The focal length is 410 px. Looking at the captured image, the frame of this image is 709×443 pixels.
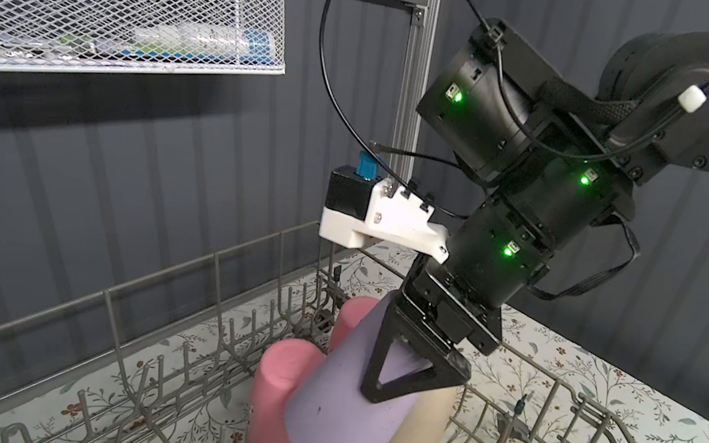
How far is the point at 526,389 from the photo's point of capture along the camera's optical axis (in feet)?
1.876

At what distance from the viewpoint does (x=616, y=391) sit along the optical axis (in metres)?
0.578

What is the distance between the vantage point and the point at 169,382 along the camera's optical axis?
0.549 metres

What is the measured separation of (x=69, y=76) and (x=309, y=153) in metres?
0.333

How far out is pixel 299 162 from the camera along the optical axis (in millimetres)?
727

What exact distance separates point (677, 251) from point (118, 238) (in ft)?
2.560

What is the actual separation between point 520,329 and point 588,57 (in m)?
0.428

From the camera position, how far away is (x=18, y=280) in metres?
0.508

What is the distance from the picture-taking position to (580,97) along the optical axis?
0.691 ft

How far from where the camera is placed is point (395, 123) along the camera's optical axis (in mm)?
867

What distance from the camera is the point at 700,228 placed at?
538 millimetres

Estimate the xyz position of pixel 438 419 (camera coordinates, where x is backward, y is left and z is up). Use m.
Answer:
(-0.402, -0.087, -0.191)

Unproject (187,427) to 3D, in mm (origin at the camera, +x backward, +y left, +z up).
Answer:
(-494, 187, -223)

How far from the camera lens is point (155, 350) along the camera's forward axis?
0.594 m

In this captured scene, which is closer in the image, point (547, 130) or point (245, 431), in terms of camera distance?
point (547, 130)

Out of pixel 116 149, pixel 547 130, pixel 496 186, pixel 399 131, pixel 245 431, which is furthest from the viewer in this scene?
pixel 399 131

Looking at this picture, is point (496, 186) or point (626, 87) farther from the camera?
point (496, 186)

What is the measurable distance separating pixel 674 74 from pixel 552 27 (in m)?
0.529

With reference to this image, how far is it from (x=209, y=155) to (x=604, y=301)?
0.665m

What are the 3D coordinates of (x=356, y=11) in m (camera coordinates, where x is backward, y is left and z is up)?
(-0.695, -0.010, 0.307)

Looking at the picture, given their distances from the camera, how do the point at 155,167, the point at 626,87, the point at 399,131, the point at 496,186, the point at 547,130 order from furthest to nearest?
the point at 399,131
the point at 155,167
the point at 496,186
the point at 547,130
the point at 626,87
